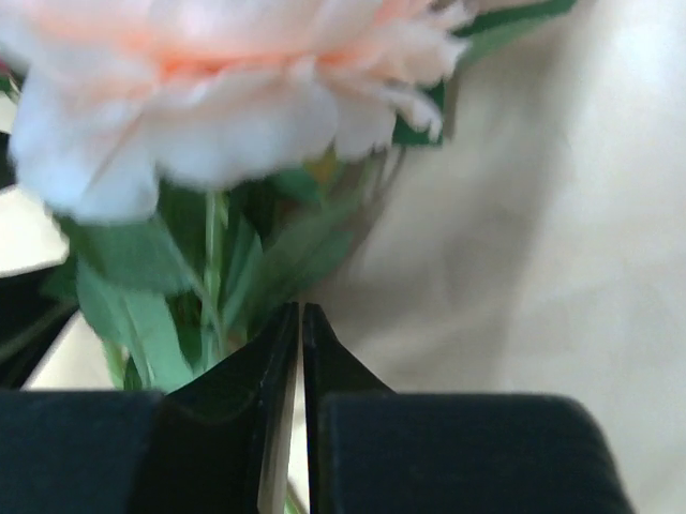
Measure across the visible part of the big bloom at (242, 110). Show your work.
Physical span ≈ 9.7 cm
Edges: (18, 110), (438, 110)
Span in pixels = 438 - 18 = 420 px
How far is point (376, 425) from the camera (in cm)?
3.2
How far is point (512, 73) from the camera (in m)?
0.114
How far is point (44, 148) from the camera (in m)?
0.095
